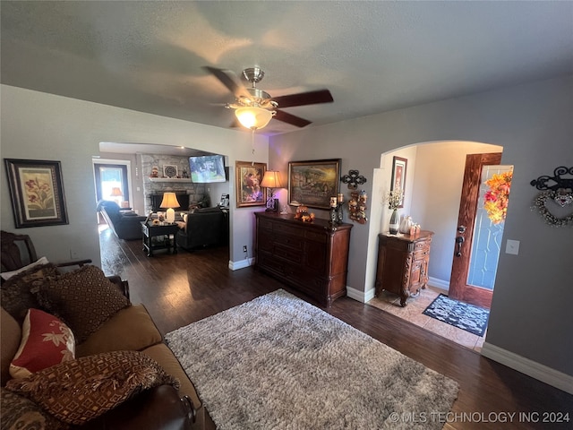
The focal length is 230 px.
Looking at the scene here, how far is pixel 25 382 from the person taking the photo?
885 mm

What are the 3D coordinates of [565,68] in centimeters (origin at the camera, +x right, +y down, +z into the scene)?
(202, -106, 169)

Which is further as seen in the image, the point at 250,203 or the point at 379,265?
the point at 250,203

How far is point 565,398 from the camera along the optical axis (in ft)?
6.03

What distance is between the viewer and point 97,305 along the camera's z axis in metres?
1.71

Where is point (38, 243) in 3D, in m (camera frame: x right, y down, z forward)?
(-2.69, 0.31, 2.52)

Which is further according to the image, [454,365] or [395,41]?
[454,365]

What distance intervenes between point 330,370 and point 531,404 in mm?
1506

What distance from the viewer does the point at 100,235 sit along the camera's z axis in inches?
248

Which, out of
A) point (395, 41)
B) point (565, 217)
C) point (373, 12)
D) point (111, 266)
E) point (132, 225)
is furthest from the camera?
point (132, 225)

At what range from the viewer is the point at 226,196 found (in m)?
7.51

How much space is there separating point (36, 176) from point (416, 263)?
180 inches

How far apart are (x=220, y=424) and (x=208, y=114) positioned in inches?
122

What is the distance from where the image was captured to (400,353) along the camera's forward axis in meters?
2.24

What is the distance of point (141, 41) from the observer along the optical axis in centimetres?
147

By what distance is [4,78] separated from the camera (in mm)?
2061

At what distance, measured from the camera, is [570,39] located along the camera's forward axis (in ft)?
4.47

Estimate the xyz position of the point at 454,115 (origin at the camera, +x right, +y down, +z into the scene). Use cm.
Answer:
(168, -100, 233)

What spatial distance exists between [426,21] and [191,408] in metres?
2.23

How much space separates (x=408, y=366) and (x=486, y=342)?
91 centimetres

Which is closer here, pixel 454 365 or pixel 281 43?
pixel 281 43

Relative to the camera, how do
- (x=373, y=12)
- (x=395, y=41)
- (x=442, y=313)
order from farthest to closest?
(x=442, y=313) → (x=395, y=41) → (x=373, y=12)

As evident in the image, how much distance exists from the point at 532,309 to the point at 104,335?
11.3 feet
